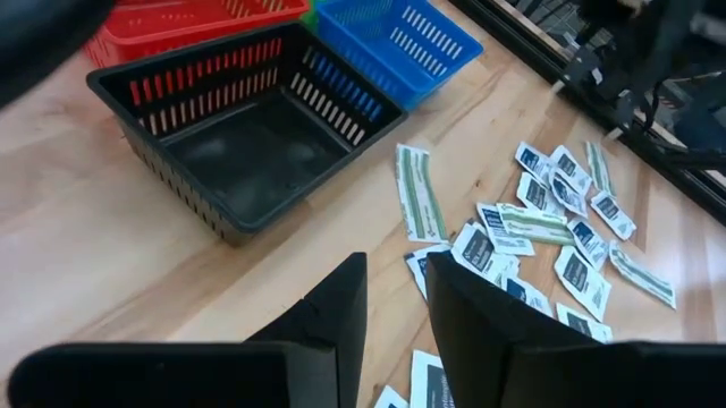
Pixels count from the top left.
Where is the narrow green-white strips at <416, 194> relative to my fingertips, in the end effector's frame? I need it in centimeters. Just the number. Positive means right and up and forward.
[3.1, -3.6, 18.6]
